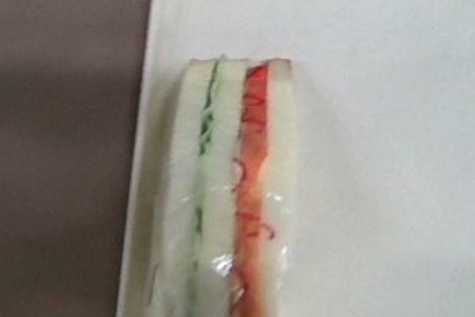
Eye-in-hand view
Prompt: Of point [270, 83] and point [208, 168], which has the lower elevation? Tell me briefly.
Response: Of point [270, 83] and point [208, 168], point [270, 83] is lower.

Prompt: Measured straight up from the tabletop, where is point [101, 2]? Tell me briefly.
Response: Measured up from the tabletop, point [101, 2] is at 0.0 cm.

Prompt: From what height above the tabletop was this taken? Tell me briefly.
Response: The camera is 27.7 cm above the tabletop.

